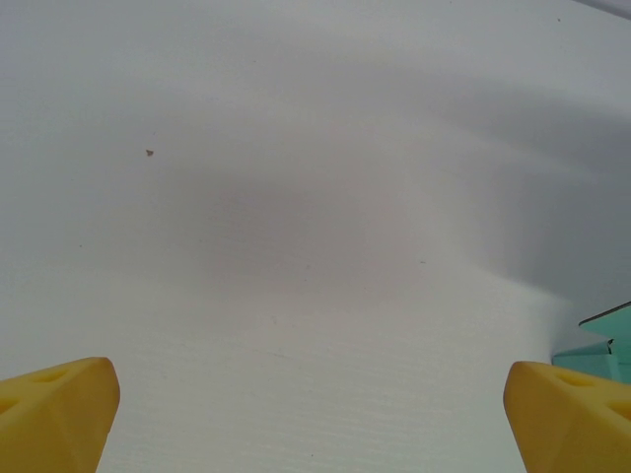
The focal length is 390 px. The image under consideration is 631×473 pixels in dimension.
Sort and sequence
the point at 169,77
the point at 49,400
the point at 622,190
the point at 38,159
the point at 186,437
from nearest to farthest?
the point at 49,400 < the point at 186,437 < the point at 38,159 < the point at 169,77 < the point at 622,190

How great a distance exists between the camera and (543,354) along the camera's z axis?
24.8 cm

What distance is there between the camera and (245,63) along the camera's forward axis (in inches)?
10.54

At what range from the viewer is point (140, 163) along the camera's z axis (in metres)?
0.231

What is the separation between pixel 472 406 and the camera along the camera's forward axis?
0.228 m

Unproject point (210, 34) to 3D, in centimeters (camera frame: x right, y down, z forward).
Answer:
(-7.2, -14.1, 26.9)

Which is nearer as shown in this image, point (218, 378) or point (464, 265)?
point (218, 378)

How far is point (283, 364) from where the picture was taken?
21.3 centimetres

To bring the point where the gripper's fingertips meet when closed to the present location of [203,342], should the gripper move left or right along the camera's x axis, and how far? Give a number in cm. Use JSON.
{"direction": "left", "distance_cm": 6.1}

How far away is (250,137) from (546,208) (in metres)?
0.220

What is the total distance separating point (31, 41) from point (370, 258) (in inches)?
9.94

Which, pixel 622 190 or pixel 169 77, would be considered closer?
pixel 169 77

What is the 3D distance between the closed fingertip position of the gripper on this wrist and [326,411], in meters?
0.132

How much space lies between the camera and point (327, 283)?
0.232 meters

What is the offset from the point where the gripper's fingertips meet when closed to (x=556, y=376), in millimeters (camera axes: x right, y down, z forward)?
(49, -5, -13)

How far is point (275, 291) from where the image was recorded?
8.81 inches

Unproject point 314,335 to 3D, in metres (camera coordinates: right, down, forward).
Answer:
(0.001, 0.056, 0.221)

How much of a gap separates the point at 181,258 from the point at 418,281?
0.144 meters

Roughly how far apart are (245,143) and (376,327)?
0.141 meters

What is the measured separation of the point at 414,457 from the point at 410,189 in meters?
0.163

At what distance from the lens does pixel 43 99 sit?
231 mm

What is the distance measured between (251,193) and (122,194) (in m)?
0.074

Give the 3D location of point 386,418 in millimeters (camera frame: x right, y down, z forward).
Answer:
(42, 102, 215)

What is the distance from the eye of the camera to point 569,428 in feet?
0.238

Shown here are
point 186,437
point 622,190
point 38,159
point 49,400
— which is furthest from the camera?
point 622,190

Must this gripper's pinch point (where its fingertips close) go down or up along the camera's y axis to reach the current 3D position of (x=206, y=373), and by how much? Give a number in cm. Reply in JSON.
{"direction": "down", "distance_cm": 3.8}
